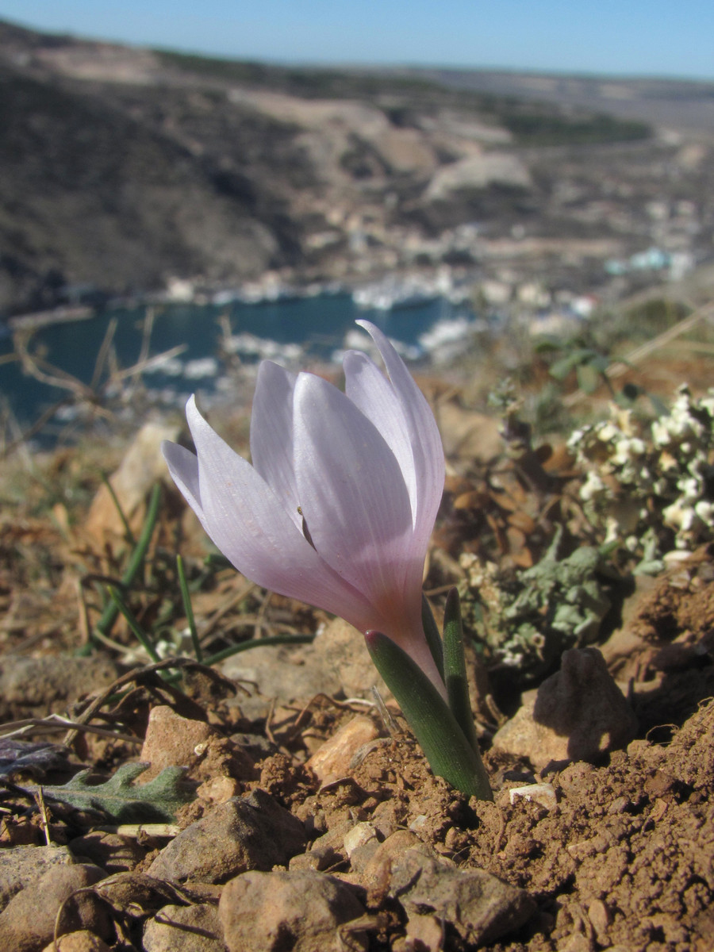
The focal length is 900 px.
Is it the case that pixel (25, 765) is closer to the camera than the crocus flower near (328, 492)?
Nope
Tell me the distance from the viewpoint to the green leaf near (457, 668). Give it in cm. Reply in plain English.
The green leaf near (457, 668) appears at a camera distance of 10.0 cm.
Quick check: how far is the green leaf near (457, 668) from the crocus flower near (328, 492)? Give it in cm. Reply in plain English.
The actual distance between the green leaf near (457, 668) and the crocus flower near (328, 492) is close to 2.6 cm.
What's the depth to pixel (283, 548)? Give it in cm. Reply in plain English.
In camera coordinates, pixel (283, 548) has a depth of 9.0 cm.
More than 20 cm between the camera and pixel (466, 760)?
Nope
